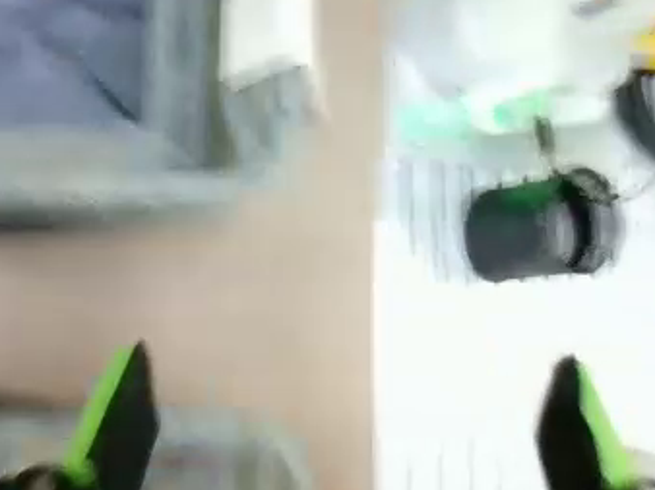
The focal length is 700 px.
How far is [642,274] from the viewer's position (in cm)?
66.3

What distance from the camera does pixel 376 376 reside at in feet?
1.133

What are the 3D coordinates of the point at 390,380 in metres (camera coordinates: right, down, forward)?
(0.047, 0.101, 0.516)

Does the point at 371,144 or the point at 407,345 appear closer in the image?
the point at 371,144

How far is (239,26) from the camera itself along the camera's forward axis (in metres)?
0.262

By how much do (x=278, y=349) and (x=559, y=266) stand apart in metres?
0.259

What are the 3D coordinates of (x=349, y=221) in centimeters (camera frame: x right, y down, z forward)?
(1.1, -1.1, 34.7)

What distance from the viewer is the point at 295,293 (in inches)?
13.05

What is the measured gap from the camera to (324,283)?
33.8cm

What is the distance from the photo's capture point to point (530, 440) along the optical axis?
0.576 metres

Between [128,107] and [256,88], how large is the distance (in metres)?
0.072

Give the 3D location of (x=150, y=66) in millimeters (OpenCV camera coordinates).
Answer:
(-79, -79, 299)

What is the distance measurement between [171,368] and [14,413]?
0.236 ft

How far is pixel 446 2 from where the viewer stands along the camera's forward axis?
49.8 cm

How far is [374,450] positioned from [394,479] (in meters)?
0.191

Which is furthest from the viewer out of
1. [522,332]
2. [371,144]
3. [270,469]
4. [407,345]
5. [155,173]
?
[522,332]

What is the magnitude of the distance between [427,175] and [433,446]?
21.2 cm

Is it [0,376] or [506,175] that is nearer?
[0,376]

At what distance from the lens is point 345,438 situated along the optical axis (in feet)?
1.097

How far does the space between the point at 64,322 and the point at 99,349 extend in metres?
0.019

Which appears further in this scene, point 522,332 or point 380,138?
point 522,332

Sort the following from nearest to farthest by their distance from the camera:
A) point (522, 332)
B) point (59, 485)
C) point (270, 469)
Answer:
point (59, 485) → point (270, 469) → point (522, 332)

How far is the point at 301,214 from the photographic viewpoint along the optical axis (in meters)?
0.336
